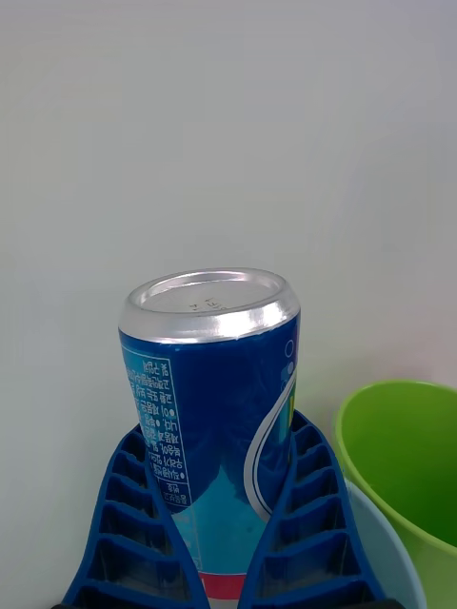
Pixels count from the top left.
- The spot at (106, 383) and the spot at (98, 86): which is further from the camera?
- the spot at (106, 383)
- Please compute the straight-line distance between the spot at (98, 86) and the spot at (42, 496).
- about 32.9 centimetres
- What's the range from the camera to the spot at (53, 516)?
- about 33.7 centimetres
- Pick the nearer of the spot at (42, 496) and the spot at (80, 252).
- the spot at (80, 252)
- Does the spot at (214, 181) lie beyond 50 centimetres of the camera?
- no
